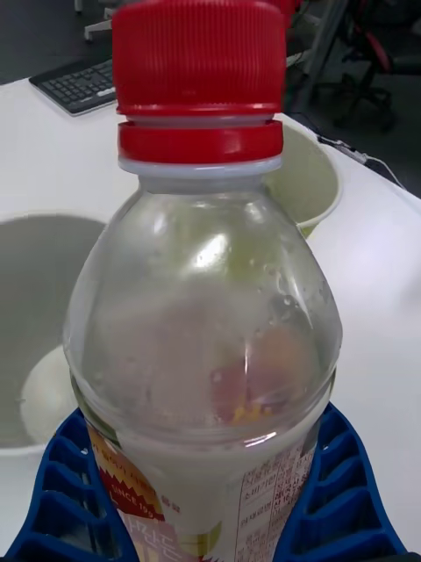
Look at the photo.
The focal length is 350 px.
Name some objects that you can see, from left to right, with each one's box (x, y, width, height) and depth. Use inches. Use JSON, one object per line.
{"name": "white paper cup", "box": [0, 214, 103, 341], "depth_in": 13.9}
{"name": "black keyboard", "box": [30, 57, 86, 58], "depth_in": 32.2}
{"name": "green paper cup", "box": [267, 120, 76, 118], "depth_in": 17.9}
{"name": "black office chair", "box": [313, 0, 108, 132], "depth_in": 80.4}

